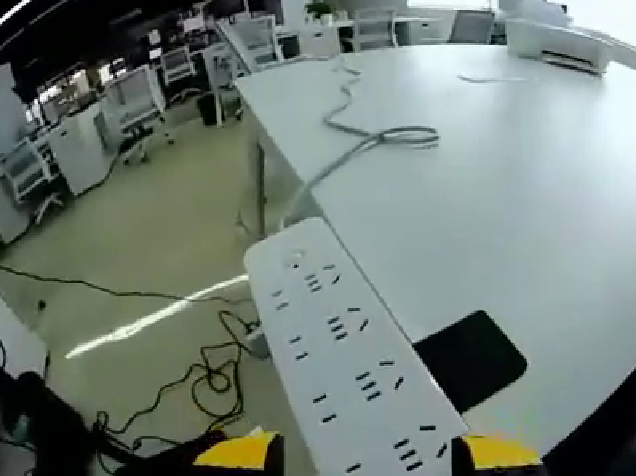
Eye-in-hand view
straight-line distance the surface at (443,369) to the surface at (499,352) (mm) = 36
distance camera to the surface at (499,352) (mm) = 166
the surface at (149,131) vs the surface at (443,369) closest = surface at (443,369)
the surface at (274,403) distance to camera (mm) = 917
